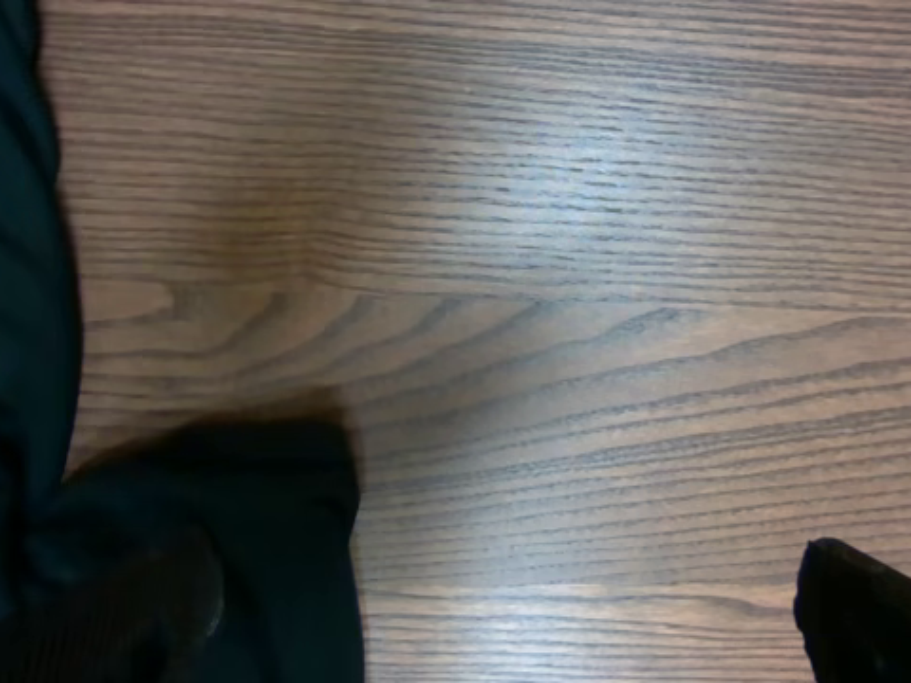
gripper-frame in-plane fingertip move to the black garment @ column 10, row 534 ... left: 17.2 centimetres and down: 8.0 centimetres
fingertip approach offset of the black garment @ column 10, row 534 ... 8.9 centimetres
